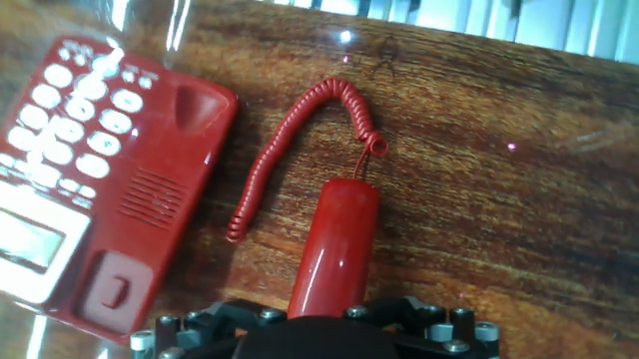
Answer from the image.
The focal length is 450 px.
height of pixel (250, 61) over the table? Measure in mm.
About 0 mm.
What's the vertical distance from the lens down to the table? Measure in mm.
About 362 mm.
